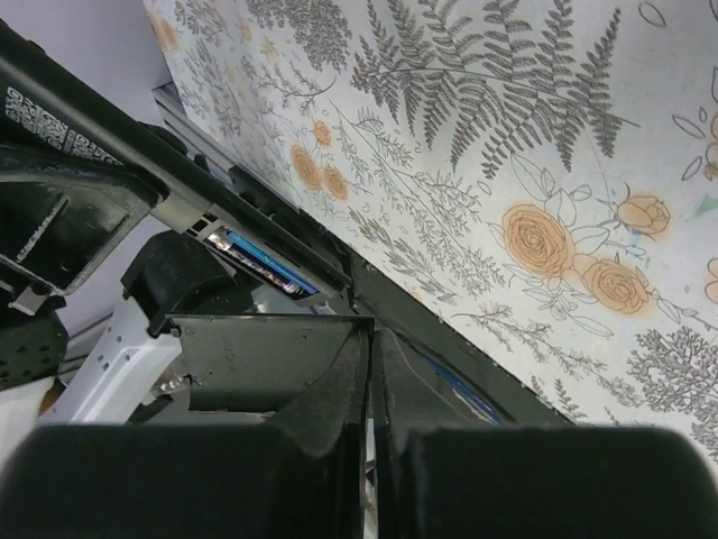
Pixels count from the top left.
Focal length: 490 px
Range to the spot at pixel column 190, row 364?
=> 6.0 in from the camera.
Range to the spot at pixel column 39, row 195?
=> 7.2 in from the camera.
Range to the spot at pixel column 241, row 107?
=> 16.9 in from the camera.
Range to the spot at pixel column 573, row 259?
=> 8.5 in from the camera.
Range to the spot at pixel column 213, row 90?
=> 18.1 in from the camera.
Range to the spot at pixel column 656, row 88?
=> 5.9 in from the camera.
